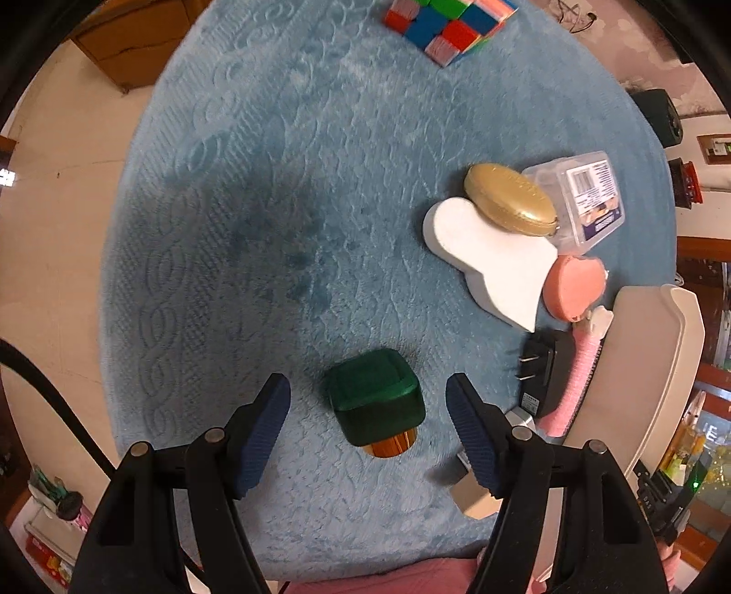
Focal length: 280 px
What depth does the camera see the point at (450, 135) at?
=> 134 millimetres
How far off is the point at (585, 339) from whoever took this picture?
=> 157 millimetres
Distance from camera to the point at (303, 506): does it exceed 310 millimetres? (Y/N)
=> N
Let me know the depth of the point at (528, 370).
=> 161 millimetres
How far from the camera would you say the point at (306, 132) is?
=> 118 millimetres
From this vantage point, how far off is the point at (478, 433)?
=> 80 millimetres
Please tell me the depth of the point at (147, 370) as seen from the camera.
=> 115 millimetres
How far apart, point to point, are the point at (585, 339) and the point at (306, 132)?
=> 222 millimetres
